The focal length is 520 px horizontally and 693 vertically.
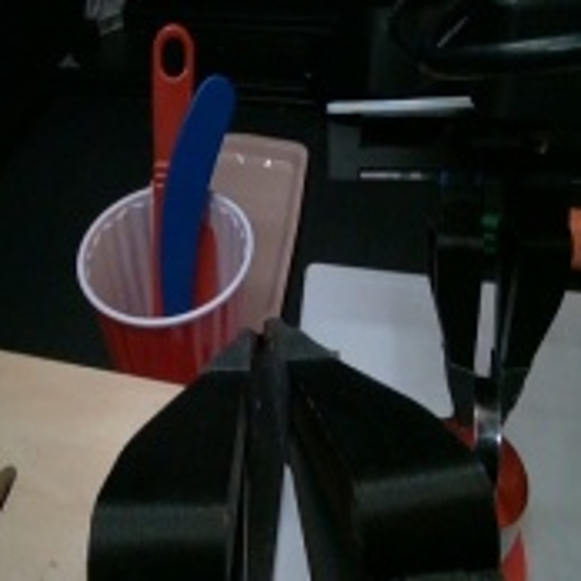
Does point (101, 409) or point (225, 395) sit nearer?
point (225, 395)

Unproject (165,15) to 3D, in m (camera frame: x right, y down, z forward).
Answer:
(-0.187, -0.308, 0.755)

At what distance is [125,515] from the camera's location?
71mm

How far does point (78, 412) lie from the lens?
22.0cm

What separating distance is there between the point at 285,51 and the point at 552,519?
0.528 m

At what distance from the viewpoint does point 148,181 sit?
0.519 metres

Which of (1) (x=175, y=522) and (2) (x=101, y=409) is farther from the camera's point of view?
(2) (x=101, y=409)

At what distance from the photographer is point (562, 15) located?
14.5 centimetres

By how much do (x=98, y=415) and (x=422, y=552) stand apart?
17.8 centimetres

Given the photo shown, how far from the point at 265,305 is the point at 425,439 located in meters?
0.326

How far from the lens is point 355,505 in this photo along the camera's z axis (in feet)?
0.245

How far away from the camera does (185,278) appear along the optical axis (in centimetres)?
31.0

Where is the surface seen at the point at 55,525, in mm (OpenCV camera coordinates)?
(-88, 66, 191)

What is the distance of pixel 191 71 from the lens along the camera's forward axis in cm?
30.4

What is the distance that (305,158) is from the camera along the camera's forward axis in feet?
1.692

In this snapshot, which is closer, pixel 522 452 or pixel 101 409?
pixel 101 409

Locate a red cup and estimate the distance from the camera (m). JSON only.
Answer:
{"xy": [145, 345], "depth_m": 0.260}

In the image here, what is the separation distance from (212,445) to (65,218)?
451mm
